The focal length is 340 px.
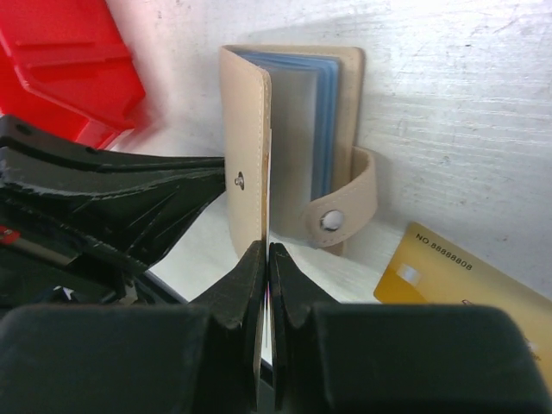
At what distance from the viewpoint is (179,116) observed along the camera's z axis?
0.245 m

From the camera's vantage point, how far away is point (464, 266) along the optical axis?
0.140 metres

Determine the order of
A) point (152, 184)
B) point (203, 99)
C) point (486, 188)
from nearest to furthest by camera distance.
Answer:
1. point (486, 188)
2. point (152, 184)
3. point (203, 99)

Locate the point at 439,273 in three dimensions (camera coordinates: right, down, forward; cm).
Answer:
(7.3, 3.0, 14.9)

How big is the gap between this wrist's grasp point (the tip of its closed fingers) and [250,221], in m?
0.015

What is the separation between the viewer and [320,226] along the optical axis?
130 millimetres

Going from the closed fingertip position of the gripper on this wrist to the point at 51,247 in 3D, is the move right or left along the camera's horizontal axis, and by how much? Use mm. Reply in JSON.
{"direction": "left", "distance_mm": 99}

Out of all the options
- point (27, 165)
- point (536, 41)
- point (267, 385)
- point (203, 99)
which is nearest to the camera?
point (536, 41)

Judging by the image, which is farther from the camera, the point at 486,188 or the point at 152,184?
the point at 152,184

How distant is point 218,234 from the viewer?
0.880ft

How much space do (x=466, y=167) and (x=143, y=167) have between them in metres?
0.159

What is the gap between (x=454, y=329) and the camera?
0.032 m

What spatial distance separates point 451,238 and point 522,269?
26 millimetres

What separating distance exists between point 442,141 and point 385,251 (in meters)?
0.060

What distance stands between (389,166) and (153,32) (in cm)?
18.4

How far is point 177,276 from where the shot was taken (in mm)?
360

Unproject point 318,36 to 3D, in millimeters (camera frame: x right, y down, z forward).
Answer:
(19, -74, 147)

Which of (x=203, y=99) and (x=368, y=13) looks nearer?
(x=368, y=13)

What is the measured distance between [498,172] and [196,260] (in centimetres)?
25.5

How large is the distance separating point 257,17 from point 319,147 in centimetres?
7.3

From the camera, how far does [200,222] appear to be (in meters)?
0.282

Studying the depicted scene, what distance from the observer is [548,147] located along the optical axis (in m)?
0.106

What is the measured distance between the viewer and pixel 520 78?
0.105 meters

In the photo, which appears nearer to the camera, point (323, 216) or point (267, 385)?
point (323, 216)

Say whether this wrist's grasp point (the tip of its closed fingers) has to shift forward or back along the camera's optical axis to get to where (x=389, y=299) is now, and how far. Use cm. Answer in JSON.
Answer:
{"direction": "forward", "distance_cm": 2.4}

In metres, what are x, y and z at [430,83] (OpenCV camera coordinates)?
(0.057, -0.045, 0.123)

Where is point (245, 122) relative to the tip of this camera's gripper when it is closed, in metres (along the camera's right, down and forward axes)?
(-0.009, -0.053, -0.009)
